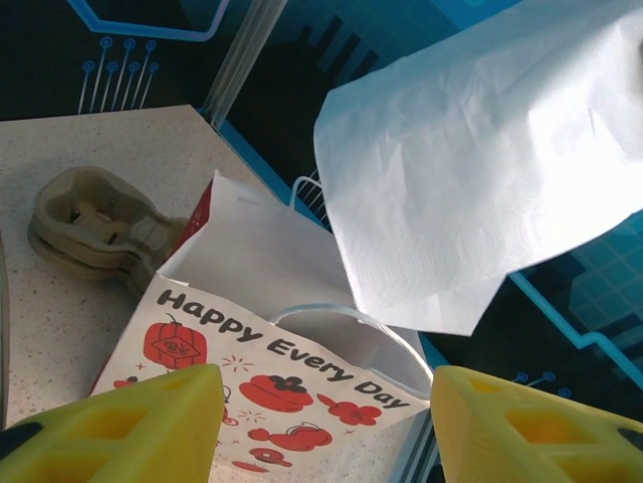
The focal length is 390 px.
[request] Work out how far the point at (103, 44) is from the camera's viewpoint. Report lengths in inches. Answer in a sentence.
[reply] The range from the camera to the point at (103, 44) is 21.5in.
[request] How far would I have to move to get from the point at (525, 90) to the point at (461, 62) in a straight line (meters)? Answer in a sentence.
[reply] The point at (525, 90) and the point at (461, 62) sit about 0.043m from each other.
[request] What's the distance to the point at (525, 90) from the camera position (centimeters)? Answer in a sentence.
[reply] The point at (525, 90) lies at roughly 18.9cm from the camera.
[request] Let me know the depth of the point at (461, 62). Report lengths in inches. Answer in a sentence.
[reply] In this image, the depth of the point at (461, 62) is roughly 8.5in.
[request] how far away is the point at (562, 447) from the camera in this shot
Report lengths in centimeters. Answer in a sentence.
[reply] The distance from the camera to the point at (562, 447) is 5.8cm.
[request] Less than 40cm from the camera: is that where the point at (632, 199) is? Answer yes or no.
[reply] Yes.
